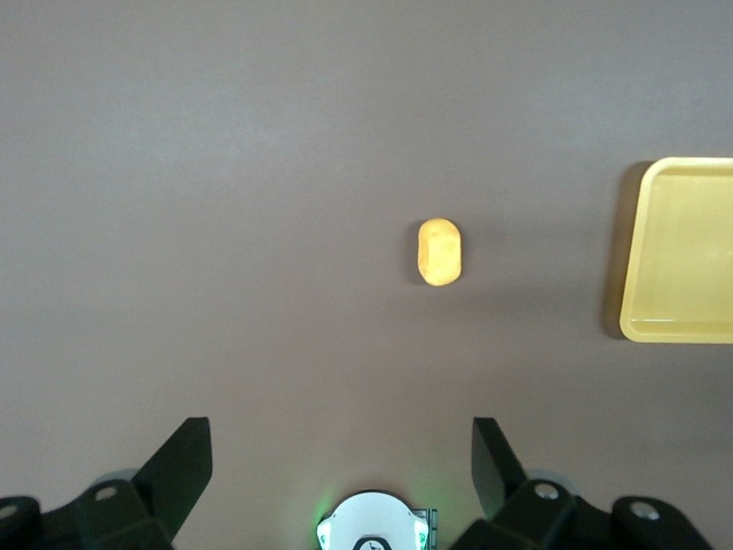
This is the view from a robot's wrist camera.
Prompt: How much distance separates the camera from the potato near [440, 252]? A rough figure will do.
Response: 60cm

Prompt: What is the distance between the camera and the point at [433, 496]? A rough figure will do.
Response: 74cm

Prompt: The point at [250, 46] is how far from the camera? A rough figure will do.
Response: 58cm

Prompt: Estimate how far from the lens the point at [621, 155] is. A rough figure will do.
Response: 61cm

